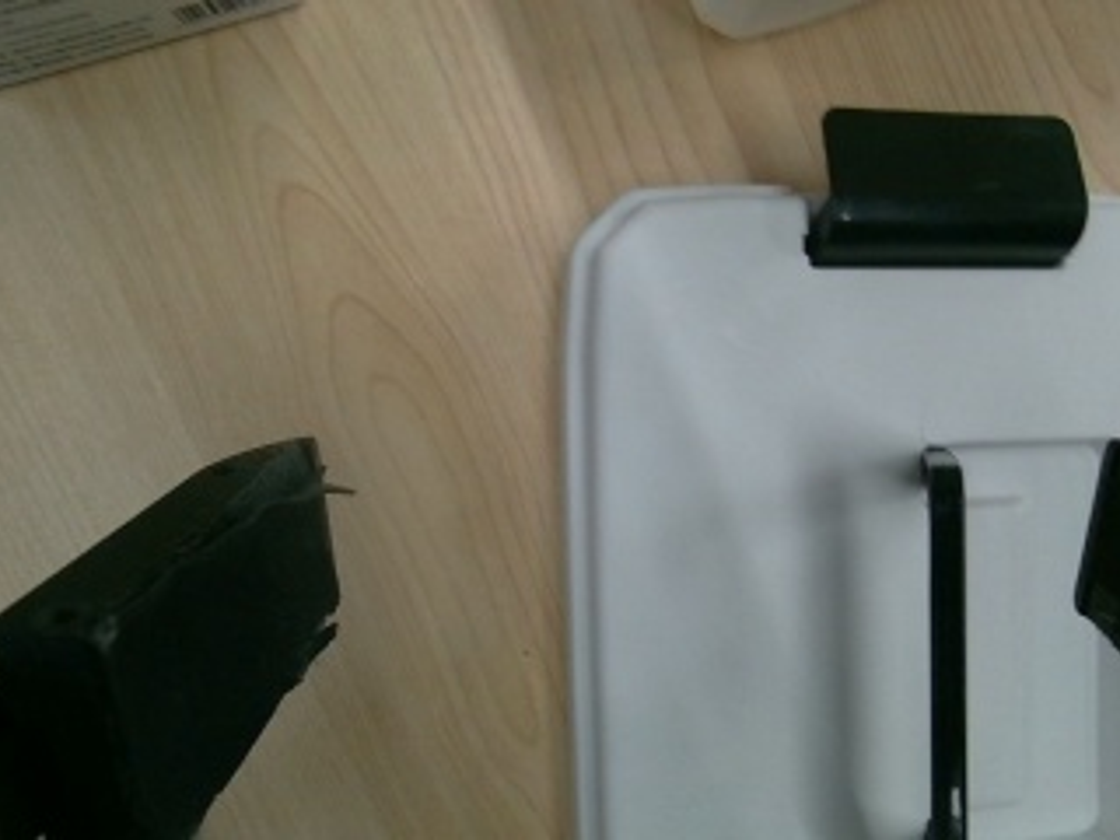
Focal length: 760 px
Prompt: I'm wondering how far the black handle at (946, 645) is from the black clip at (950, 190). Tell me briefly.
Response: 10.7 cm

Prompt: Is the black clip's width under 2 cm? Answer yes or no.
Response: no

Prompt: Depth of the black handle from the viewer? Answer in a sentence.
Response: The camera is 18.1 cm from the black handle.

